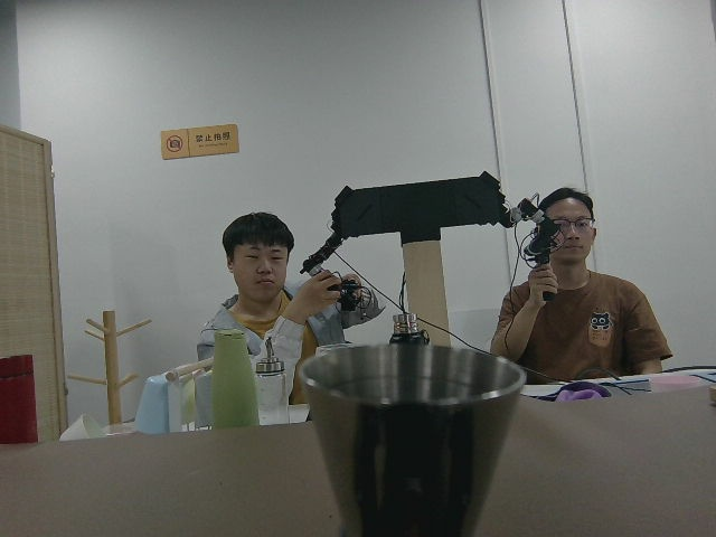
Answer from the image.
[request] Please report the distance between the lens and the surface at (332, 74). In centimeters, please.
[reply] 273 centimeters
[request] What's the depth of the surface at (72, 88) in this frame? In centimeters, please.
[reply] 279 centimeters
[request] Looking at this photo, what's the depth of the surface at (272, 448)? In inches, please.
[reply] 23 inches
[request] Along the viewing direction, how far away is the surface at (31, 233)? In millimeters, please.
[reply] 1789 millimeters
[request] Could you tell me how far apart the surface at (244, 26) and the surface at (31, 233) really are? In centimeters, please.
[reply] 161 centimeters
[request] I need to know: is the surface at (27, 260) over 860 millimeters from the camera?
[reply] Yes
